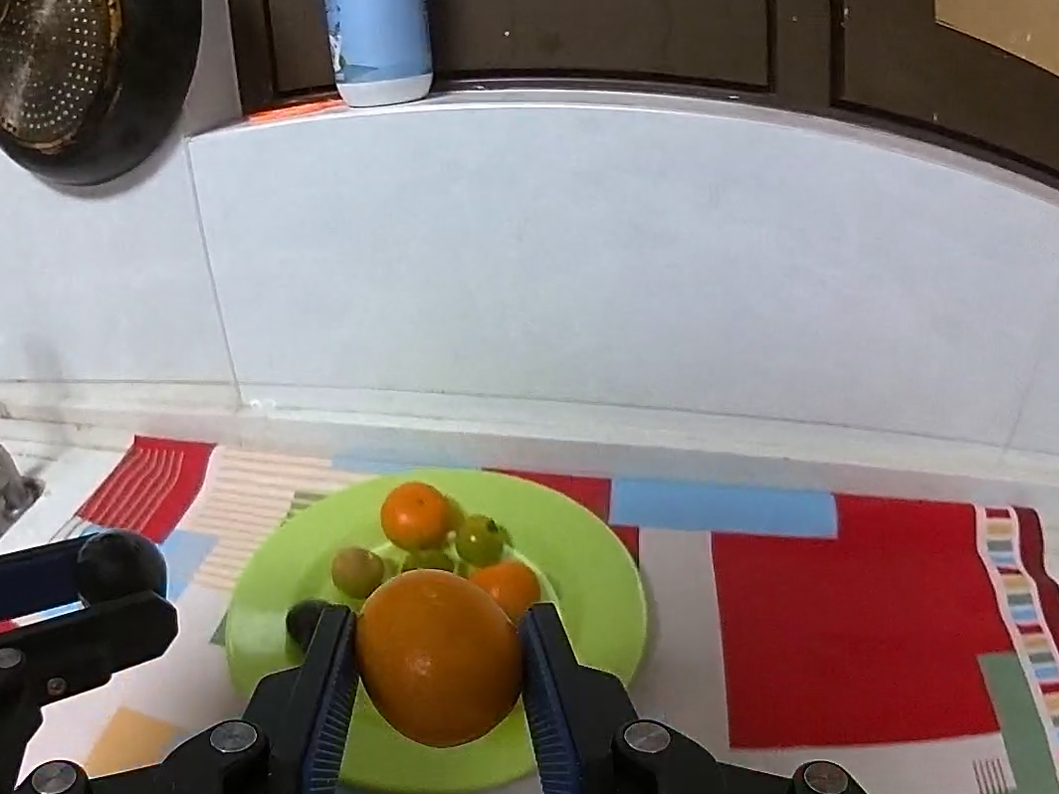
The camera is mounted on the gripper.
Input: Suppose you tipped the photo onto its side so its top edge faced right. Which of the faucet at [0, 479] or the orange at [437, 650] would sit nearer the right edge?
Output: the faucet
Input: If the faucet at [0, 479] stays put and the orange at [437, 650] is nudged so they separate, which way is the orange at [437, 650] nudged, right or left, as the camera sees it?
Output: right
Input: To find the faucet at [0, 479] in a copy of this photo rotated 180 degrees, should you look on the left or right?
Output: right
